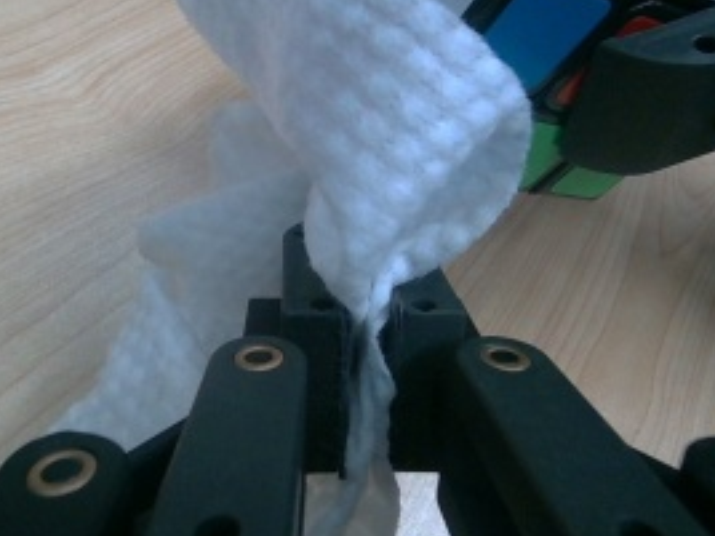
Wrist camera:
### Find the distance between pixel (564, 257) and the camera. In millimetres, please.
207 millimetres.

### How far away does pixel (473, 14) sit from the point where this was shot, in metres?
0.070 metres.

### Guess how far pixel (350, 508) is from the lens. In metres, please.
0.084 metres.

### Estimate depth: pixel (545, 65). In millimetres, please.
75 millimetres.

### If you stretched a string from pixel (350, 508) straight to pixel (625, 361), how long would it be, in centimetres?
13.6 centimetres.

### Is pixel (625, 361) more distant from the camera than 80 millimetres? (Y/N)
Y.

